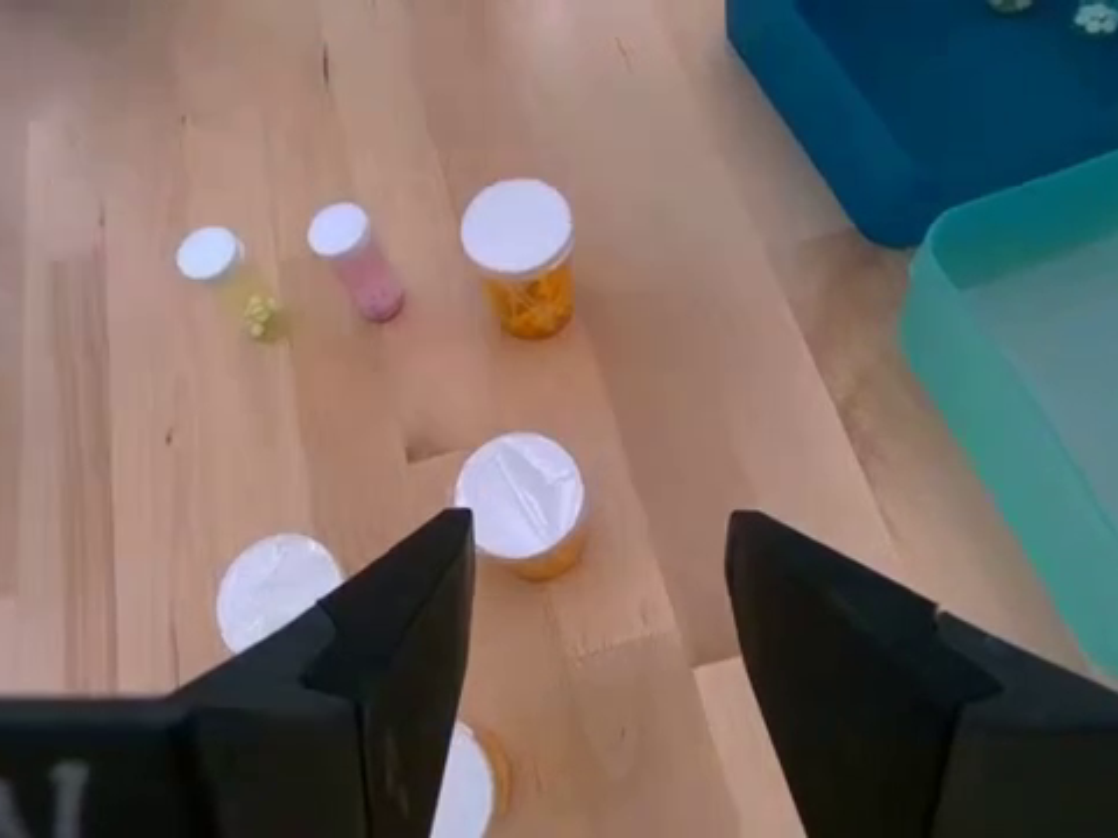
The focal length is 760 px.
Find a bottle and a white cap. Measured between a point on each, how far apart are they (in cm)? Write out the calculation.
Bottle: pixel (338, 233), depth ~ 31.8 cm
White cap: pixel (282, 573), depth ~ 26.1 cm
Gap across the image ~ 13.1 cm
Depth gap = 31.8 - 26.1 = 5.7 cm
Total distance = sqrt(gap across the image**2 + depth gap**2) = sqrt(13.1**2 + 5.7**2) = 14.3 cm
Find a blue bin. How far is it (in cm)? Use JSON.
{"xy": [944, 96], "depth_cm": 38.3}
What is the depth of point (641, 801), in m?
0.283
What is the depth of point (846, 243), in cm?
36.1
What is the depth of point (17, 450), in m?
0.371
